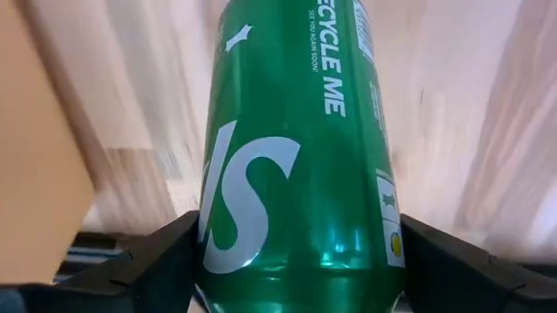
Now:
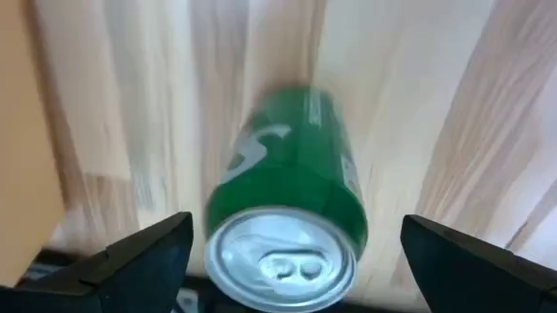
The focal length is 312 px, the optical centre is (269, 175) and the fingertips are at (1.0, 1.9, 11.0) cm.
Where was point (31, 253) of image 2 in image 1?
[67, 238]
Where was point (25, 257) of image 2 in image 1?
[62, 244]
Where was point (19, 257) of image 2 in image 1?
[55, 245]
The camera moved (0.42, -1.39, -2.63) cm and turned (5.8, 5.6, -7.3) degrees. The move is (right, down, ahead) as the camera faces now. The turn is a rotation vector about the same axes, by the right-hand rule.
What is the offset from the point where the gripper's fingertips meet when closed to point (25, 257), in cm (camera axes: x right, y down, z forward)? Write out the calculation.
In image 1: (62, 244)
Lens distortion: small
Corrected for the turn = (62, 244) rotated by (-5.8, -5.6, 7.3) degrees = (-1, 253)
Shift in x = -1 - 25 = -26 px
Pixels from centre = -1 - 269 = -270 px
Depth = (focal length × move right - pixels from centre × move ahead) / shift = (312 × 0.42 - (-270) × (-2.63)) / (-26) = (131.04 - 710.1) / (-26) = -579.06 / (-26) = 22.3 cm
Right of the camera ≈ -17.7 cm
Down from the camera ≈ 6.0 cm
From the fingertips = (right, down, depth) - fingertips = (-17.7, 6.0, 22.3) - (1.0, 1.9, 11.0) = (-18.7, 4.1, 11.3) cm
If I closed now, would that point be between the fingertips? no
